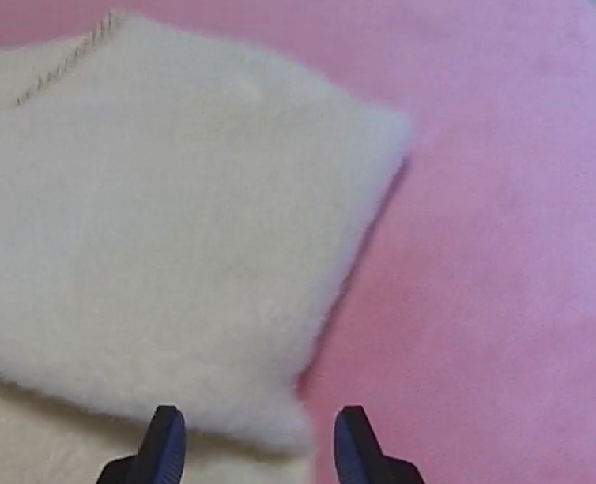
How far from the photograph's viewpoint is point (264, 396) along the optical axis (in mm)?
162

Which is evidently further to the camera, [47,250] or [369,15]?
[369,15]

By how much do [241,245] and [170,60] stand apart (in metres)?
0.164

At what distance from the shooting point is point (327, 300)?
0.186 metres

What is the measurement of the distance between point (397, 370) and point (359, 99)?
0.164 metres

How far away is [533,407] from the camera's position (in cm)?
17.6

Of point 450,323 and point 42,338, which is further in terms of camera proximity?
point 450,323

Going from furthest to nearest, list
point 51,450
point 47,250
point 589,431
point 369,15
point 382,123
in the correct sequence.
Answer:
point 369,15
point 382,123
point 47,250
point 589,431
point 51,450

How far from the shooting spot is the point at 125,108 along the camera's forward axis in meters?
0.262

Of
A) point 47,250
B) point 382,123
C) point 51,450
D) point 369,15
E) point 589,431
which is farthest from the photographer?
point 369,15

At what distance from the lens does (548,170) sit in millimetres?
267

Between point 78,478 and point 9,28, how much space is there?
1.311 feet

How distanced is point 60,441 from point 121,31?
28.4cm

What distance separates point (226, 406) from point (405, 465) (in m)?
0.085

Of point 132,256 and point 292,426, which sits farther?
point 132,256

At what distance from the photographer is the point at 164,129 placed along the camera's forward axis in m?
0.249

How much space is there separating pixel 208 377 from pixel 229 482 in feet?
0.125

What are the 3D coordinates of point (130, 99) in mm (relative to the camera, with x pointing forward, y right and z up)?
(269, -98, 87)

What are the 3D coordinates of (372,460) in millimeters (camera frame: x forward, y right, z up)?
(92, 16, -45)

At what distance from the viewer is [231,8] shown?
36.5 cm

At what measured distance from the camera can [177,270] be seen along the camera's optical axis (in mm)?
192

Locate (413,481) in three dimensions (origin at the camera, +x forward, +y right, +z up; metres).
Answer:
(0.085, 0.024, -0.046)

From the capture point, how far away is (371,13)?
0.374 metres
